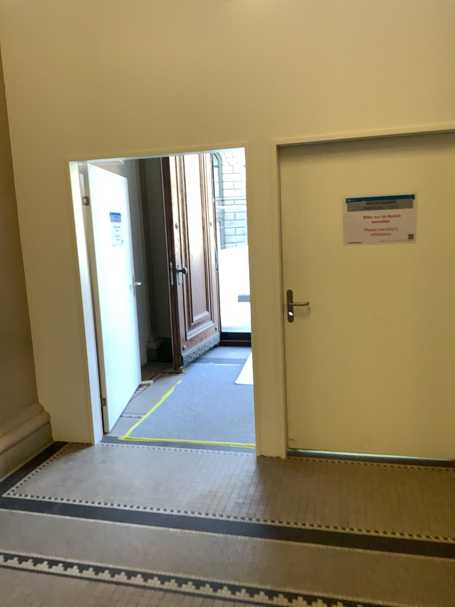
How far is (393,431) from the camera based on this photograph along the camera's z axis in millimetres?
3232

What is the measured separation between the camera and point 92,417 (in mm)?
3674

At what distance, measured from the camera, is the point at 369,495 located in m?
2.82

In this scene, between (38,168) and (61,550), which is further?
(38,168)

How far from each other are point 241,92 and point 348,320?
5.08 ft

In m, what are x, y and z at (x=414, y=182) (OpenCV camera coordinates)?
(1.11, -0.67, 2.97)

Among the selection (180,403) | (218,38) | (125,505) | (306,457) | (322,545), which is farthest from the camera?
(180,403)

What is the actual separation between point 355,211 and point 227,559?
80.7 inches

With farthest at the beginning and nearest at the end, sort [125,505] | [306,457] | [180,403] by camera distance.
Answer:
[180,403] → [306,457] → [125,505]

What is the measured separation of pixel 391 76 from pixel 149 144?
59.2 inches

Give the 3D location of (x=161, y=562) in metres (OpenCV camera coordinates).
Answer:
(-0.30, 1.23, 2.34)

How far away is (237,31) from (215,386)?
3013mm

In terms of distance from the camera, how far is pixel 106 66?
3232 mm

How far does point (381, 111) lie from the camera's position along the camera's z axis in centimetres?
287

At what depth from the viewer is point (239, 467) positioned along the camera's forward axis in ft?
10.6

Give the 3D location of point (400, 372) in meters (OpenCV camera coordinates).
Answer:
(1.09, 0.47, 3.17)

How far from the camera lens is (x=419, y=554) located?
7.61 feet

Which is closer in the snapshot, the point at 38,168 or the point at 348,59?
the point at 348,59

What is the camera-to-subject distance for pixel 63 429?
3.73 metres

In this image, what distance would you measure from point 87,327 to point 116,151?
4.09 ft

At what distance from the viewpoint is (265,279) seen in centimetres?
317

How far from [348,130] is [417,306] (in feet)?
3.70

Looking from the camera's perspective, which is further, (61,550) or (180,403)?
(180,403)
